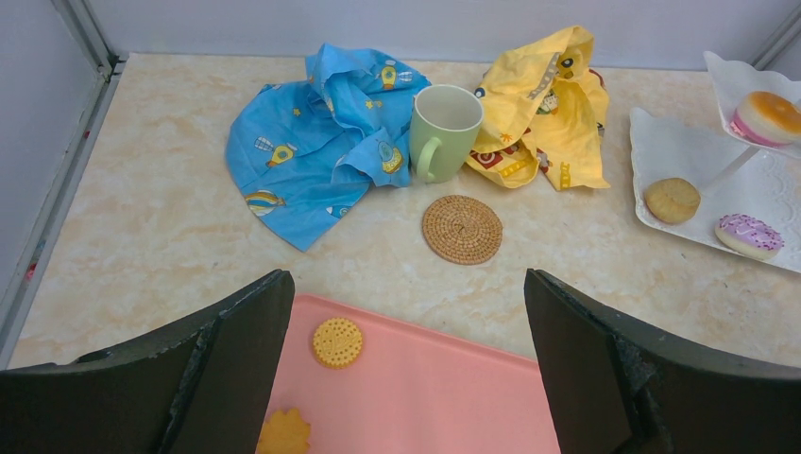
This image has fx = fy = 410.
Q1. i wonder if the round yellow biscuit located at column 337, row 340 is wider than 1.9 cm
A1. yes

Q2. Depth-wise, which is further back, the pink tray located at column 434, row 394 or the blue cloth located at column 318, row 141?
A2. Farther: the blue cloth

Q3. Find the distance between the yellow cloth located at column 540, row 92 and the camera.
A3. 0.538 m or so.

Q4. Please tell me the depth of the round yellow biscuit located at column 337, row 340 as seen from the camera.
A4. Around 0.388 m.

